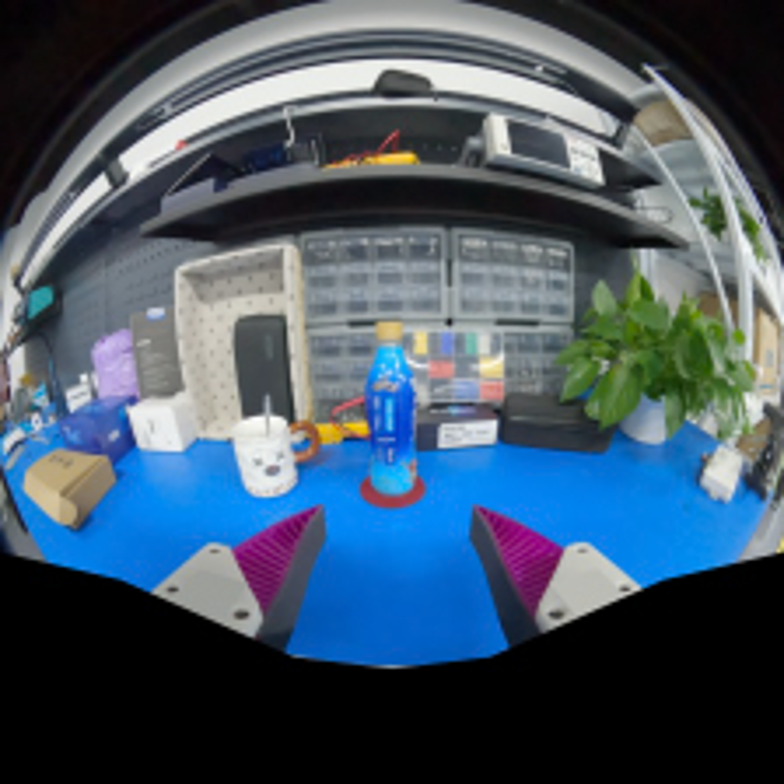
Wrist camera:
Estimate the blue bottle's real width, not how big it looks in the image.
2.3 inches
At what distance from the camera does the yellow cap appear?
13.5 inches
